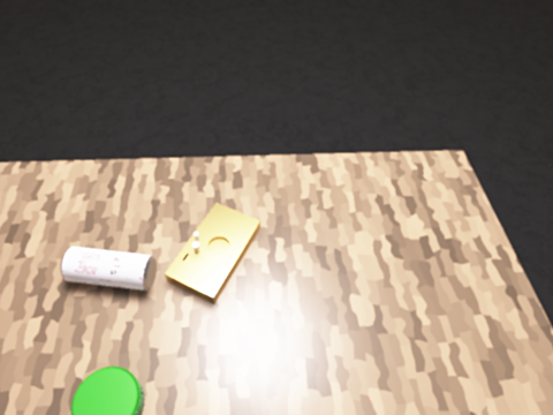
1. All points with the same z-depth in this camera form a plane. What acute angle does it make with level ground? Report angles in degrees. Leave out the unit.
38
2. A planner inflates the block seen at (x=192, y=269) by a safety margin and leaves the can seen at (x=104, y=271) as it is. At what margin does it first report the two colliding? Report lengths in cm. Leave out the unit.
2
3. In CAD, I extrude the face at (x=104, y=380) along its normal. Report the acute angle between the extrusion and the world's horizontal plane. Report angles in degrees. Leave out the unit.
90
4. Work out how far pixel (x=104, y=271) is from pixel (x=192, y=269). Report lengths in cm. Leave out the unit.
13
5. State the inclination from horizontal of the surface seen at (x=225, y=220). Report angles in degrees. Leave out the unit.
0
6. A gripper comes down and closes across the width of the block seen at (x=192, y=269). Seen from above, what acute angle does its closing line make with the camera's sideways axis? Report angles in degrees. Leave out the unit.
22
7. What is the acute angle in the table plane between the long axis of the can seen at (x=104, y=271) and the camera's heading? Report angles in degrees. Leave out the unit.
88
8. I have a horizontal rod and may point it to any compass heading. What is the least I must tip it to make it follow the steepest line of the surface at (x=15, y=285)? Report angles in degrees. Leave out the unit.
0
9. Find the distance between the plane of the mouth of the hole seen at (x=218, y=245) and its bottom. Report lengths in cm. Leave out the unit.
1
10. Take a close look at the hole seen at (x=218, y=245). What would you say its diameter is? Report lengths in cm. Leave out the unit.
4
